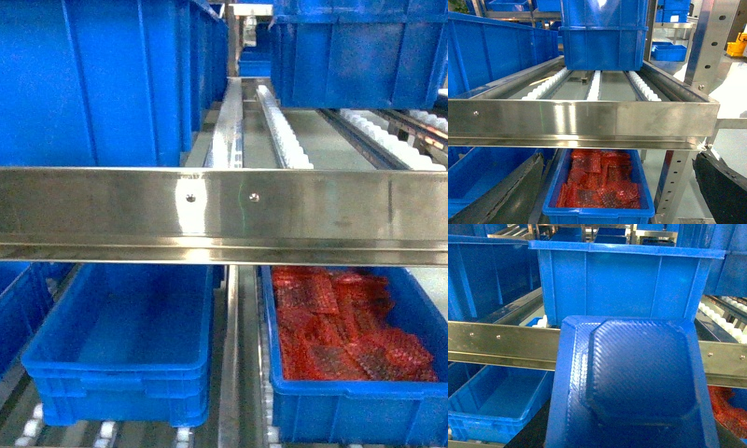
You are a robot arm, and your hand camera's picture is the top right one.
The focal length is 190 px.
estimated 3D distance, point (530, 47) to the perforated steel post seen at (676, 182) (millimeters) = 758
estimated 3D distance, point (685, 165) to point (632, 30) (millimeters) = 531
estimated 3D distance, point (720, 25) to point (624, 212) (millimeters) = 549
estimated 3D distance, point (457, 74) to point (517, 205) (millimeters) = 431
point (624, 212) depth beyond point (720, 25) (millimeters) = 201
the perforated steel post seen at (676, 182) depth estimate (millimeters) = 630
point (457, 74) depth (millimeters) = 392
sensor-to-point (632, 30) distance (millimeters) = 718
